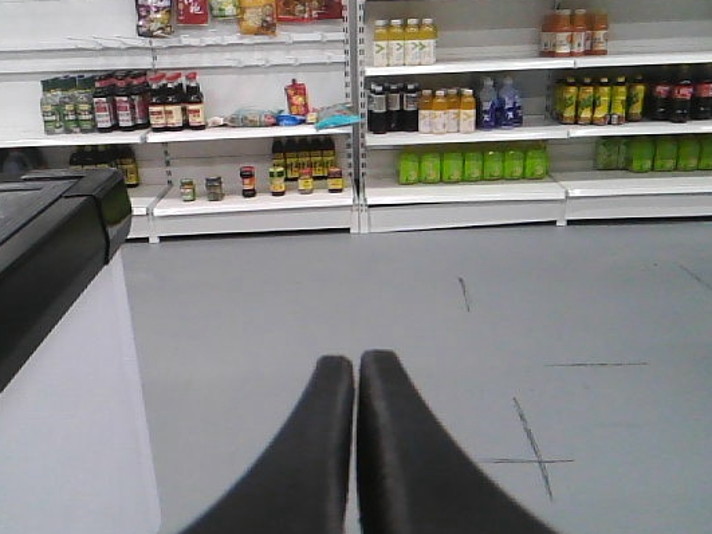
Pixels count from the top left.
Operator: Would you say the spot at x=341, y=180 sits under 5.7 meters away from the camera?
Robot: yep
Operator: Of the white chest freezer at pixel x=36, y=383 and the back wall run white shelves at pixel x=459, y=195, is the latter farther from the camera?
Robot: yep
Operator: What distance is the spot at x=492, y=266 from the camera at? No need to be exact.
Robot: 2.6 meters
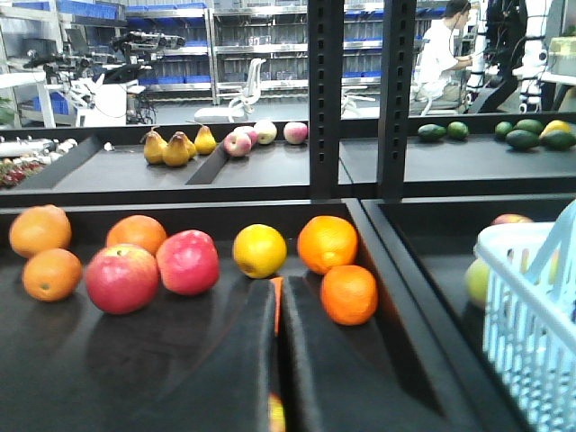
Operator: Would you say the spot at x=359, y=293 sits under 1 meter away from the camera?
Robot: yep
Operator: Of the spot at x=466, y=410 and the spot at x=427, y=230, is the latter farther from the camera?
Robot: yep
Operator: What distance is the spot at x=195, y=157 from the camera at? No need to be exact.
Robot: 1.5 meters
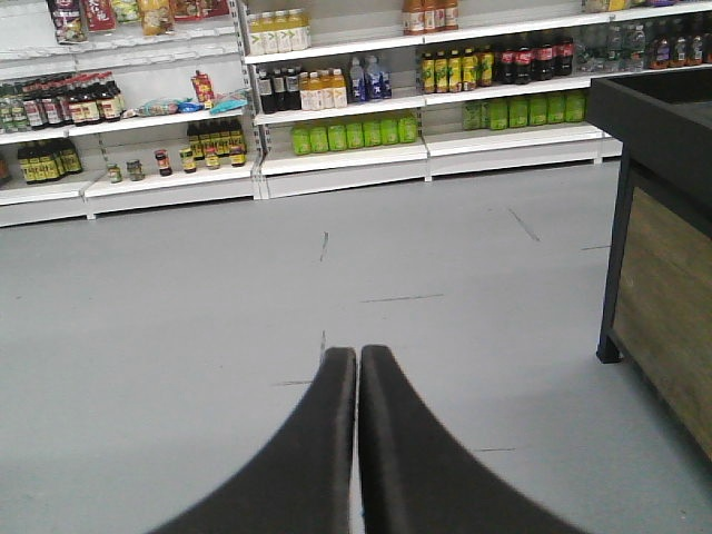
Operator: Would you say the black-framed stand at pixel x=668, y=279 sits under 2 meters away from the camera?
Robot: yep
Operator: Of the spot at x=298, y=164 and the spot at x=623, y=314, is the latter farther from the camera?
Robot: nope
Operator: What distance is the spot at x=406, y=356 from the camera at? No need to be exact.
Robot: 1.6 meters
